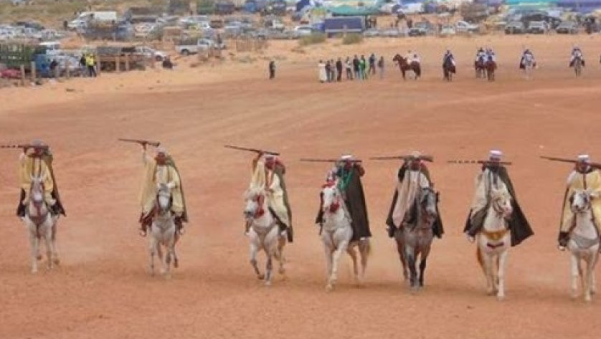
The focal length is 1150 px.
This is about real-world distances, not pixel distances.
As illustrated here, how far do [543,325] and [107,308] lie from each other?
598 cm

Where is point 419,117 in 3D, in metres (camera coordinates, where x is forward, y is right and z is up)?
(39.78, 4.10, 1.81)

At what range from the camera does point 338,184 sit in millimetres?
17031

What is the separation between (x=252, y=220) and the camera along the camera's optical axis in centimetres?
1720

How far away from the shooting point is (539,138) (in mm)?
33406

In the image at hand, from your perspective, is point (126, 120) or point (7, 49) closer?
point (126, 120)

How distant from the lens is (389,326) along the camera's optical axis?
1487 centimetres

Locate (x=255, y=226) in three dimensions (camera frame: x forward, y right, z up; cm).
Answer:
(1722, -67, -85)

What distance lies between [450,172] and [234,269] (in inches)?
408

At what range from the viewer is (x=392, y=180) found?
27219 mm

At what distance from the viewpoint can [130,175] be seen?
29.0 meters

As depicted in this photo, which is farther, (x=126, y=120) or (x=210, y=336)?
(x=126, y=120)

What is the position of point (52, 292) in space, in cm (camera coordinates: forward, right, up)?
(1720, -370, -184)

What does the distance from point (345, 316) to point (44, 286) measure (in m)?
5.08

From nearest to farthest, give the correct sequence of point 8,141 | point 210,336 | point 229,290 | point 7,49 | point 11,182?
point 210,336 < point 229,290 < point 11,182 < point 8,141 < point 7,49

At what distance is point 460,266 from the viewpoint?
1886 cm

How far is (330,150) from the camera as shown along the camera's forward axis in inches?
1273

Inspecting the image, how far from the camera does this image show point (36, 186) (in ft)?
59.5

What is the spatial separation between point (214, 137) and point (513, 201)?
67.1 feet

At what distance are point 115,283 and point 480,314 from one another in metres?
5.80

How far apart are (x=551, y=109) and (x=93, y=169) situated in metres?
18.1

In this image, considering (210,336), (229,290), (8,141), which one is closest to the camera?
(210,336)
